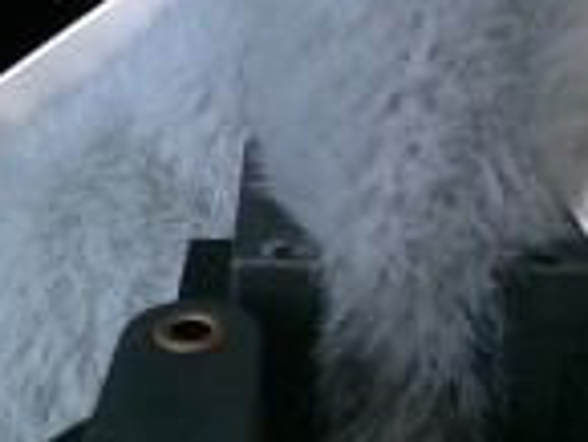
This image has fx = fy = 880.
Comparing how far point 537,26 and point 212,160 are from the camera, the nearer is point 537,26.
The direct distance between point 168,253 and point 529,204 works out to 5.6 cm.
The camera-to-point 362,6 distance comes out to 8.3 cm.
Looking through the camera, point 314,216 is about 8.2 cm away.
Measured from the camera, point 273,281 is 7.9 cm away.
